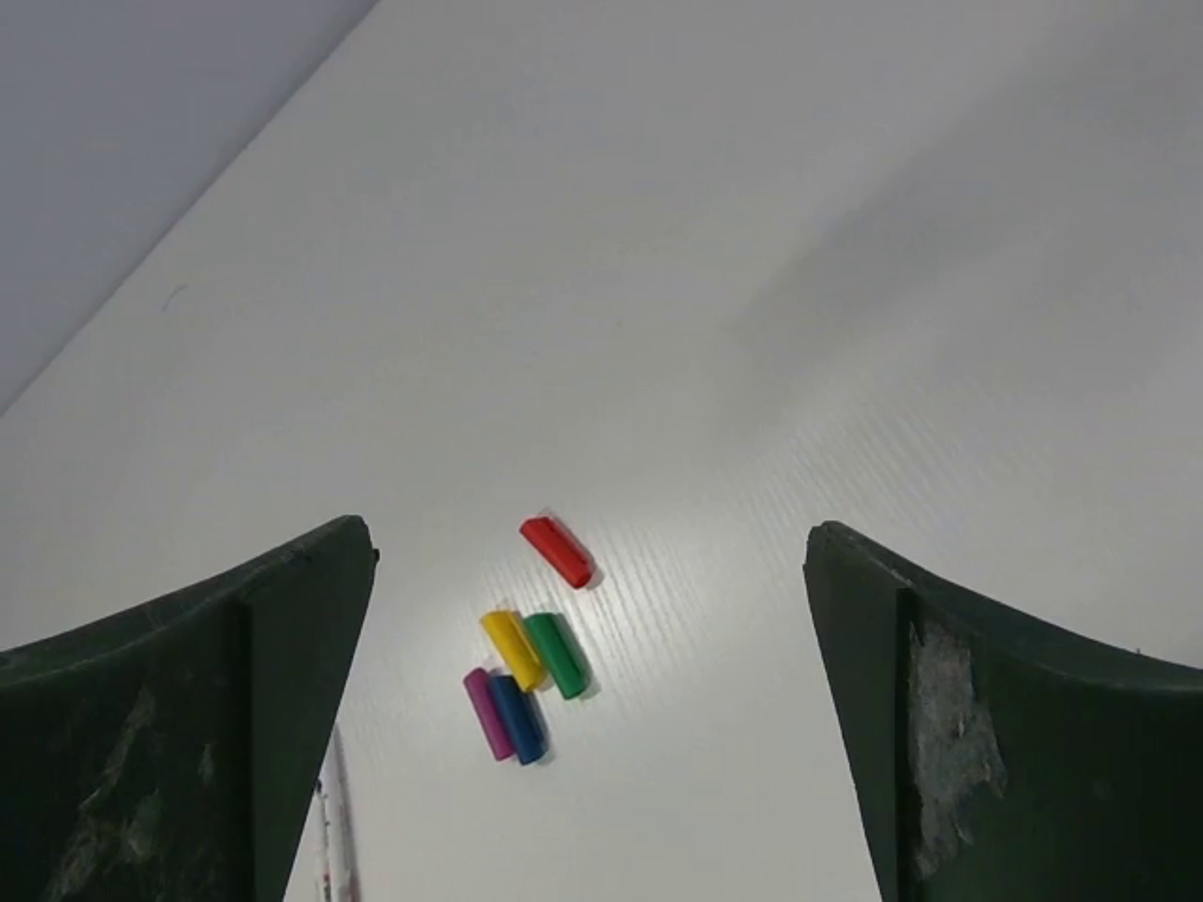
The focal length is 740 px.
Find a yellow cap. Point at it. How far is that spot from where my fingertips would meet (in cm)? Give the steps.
Where the fingertips would meet: at (600, 529), depth ≈ 14.9 cm
Yellow cap: at (502, 624), depth ≈ 34.6 cm
Forward = object depth - fingertip depth = 34.6 - 14.9 = 19.7 cm
Right of the fingertips ≈ -5.0 cm
Down from the fingertips ≈ 6.7 cm
Distance = √(forward² + right² + down²) = √(19.7² + (-5.0)² + 6.7²) = 21.4 cm
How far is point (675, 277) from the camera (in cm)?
34.7
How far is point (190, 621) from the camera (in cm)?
9.1
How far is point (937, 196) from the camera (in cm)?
29.3
